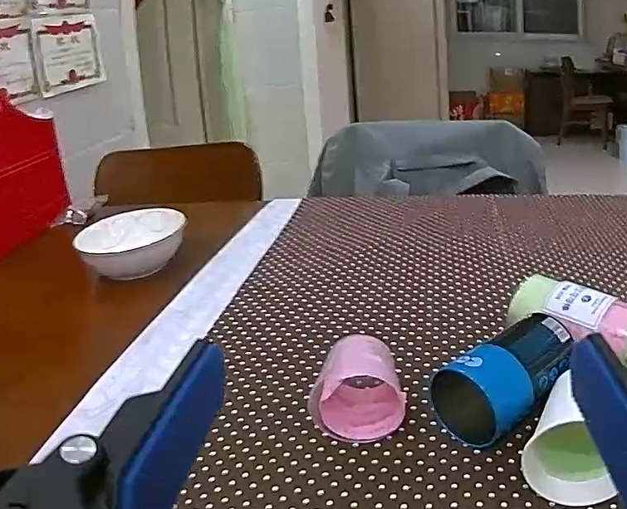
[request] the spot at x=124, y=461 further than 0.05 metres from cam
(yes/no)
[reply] yes
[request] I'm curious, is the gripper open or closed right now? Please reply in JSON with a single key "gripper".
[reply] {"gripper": "open"}
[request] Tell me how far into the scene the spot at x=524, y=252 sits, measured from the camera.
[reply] 0.636 metres
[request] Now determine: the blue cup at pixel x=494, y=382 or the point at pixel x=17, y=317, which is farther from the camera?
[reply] the point at pixel x=17, y=317
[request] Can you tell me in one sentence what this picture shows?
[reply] A robot gripper reaches over a dining table partly covered with a dotted brown cloth, with several colorful cups or tubes lying on it, a white bowl to the left and chairs behind.
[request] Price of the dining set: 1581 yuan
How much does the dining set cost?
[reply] 1581 yuan
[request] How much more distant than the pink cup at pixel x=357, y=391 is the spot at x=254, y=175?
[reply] 0.715 metres
